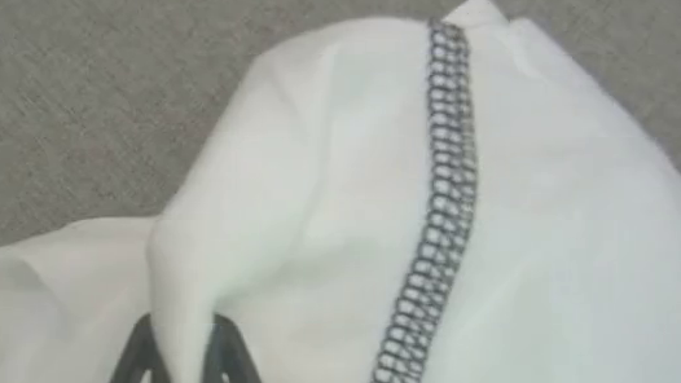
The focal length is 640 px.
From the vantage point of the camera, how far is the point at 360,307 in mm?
138

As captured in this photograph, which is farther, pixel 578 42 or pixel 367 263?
pixel 578 42

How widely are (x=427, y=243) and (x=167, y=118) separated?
6.8 centimetres

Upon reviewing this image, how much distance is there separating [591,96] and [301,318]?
0.305 feet

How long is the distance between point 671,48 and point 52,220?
6.42 inches

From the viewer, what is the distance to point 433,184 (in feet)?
0.492

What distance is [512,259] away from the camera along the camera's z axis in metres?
0.153

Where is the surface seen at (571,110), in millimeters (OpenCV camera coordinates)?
(52, -18, 174)

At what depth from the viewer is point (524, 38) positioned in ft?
0.592

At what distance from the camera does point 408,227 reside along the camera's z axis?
0.145 meters

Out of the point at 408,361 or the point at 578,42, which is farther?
the point at 578,42

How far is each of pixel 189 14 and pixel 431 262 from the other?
8.8cm

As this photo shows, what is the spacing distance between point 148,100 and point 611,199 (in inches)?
4.31

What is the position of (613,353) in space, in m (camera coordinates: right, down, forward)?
(0.058, 0.036, 0.155)

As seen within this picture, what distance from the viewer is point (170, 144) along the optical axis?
155mm

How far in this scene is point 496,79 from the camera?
0.566 feet

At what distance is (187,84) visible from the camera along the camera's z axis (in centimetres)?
16.2

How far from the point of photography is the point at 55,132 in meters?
0.151

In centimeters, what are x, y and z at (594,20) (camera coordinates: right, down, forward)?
(6.3, -4.3, 19.3)
